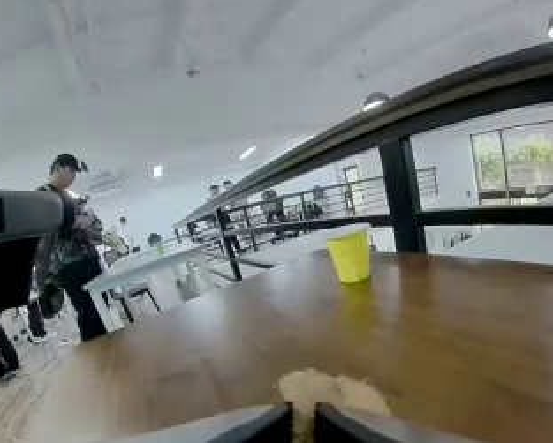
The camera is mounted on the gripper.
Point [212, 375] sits twenty-three centimetres from the camera.
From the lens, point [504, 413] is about nine centimetres away.
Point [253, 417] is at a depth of eight centimetres.
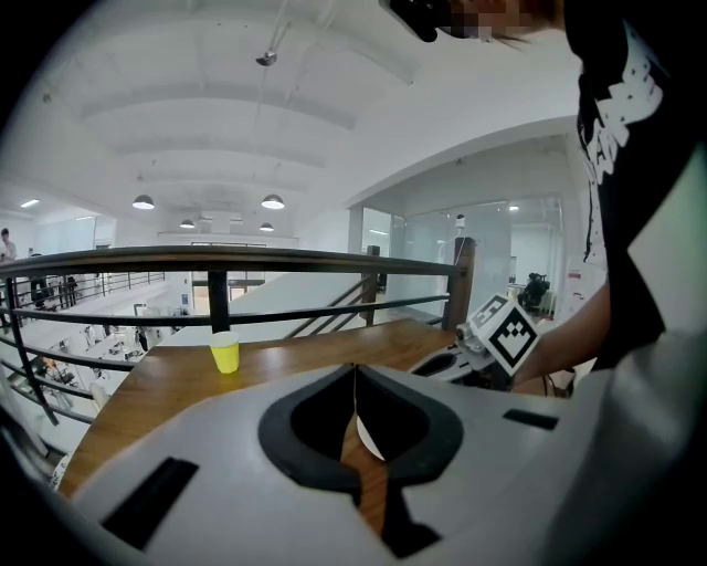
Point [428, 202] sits three hundred thirty-five centimetres from the camera.
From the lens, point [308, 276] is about two hundred fourteen centimetres away.
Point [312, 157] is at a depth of three hundred forty-three centimetres.
